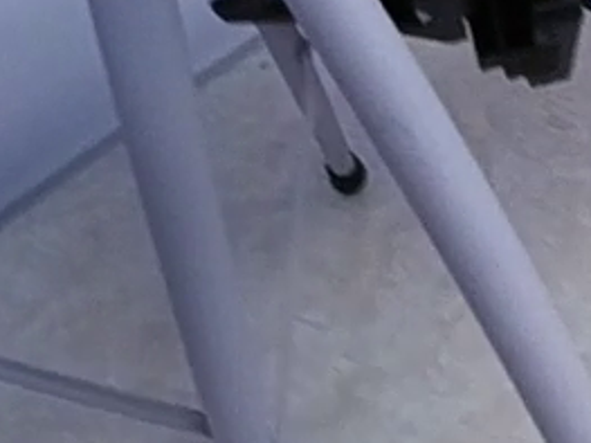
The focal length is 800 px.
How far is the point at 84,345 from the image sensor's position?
0.364 meters

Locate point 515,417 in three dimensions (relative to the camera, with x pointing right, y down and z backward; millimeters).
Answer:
(88, 78, -304)

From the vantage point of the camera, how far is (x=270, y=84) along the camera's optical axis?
541 millimetres

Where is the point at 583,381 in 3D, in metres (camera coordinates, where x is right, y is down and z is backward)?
(0.051, 0.028, -0.133)

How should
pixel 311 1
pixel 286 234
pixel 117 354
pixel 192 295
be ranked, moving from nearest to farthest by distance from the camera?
pixel 311 1 < pixel 192 295 < pixel 117 354 < pixel 286 234

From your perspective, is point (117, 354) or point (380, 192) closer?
point (117, 354)

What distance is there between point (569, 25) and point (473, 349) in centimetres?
17.5

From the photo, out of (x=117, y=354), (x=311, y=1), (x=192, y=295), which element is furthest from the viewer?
(x=117, y=354)

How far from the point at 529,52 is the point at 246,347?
11.4 centimetres

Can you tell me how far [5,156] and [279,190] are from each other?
6.87 inches

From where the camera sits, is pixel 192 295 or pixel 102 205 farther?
pixel 102 205

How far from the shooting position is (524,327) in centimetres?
12.9

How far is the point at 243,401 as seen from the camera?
0.228 meters

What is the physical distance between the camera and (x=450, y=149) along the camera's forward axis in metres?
0.123

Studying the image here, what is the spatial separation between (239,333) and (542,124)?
1.017ft

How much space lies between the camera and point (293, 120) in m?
0.503

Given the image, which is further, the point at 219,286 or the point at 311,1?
the point at 219,286

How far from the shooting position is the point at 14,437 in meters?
0.322

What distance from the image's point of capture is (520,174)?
1.406ft

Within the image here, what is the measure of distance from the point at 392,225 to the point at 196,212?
9.02 inches

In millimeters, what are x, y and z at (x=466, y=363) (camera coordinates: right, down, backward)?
(73, 60, -330)

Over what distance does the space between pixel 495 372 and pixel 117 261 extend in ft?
0.663

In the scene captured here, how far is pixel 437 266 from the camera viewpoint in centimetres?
38.0
